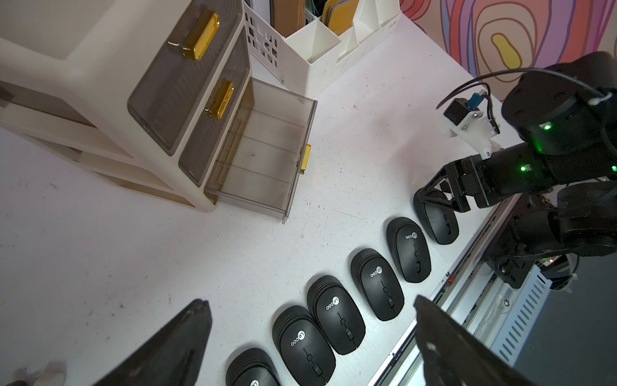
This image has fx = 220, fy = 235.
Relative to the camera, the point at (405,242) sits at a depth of 35 cm.
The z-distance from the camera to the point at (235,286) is 31 cm.
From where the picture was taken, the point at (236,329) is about 30 cm away.
